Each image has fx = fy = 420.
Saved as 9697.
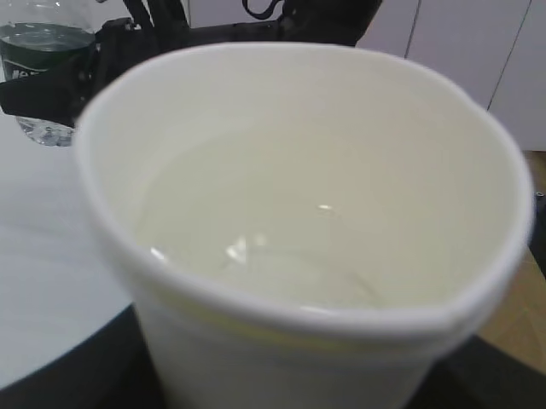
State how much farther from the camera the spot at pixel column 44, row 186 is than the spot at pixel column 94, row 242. about 5.7 cm
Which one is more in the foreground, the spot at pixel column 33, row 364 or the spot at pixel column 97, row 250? the spot at pixel column 33, row 364
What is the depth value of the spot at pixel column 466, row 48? about 100.3 cm
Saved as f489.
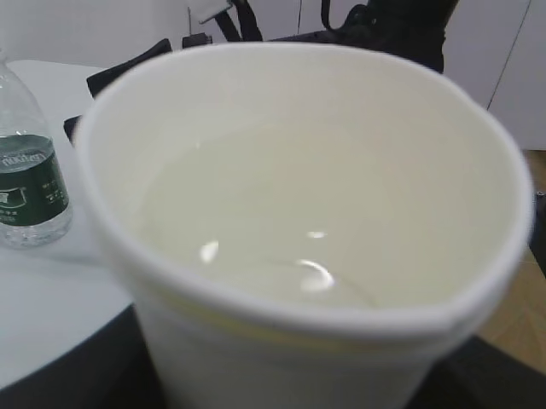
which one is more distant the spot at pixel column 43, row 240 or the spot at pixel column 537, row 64 the spot at pixel column 537, row 64
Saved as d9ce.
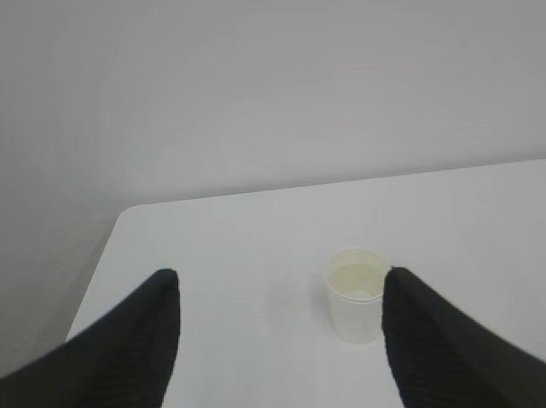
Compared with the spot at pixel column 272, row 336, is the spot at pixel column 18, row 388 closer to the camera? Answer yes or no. yes
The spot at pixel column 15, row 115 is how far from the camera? about 62.4 cm
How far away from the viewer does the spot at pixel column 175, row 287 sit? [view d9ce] about 10.9 cm
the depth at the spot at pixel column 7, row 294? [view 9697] about 31.8 cm
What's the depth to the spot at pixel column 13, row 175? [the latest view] about 68.7 cm
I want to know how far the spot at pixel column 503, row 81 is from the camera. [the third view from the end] about 103.0 cm
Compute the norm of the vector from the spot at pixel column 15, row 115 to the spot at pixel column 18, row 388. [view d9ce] about 66.9 cm
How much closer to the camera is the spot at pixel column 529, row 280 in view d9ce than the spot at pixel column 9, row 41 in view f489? 24.1 cm
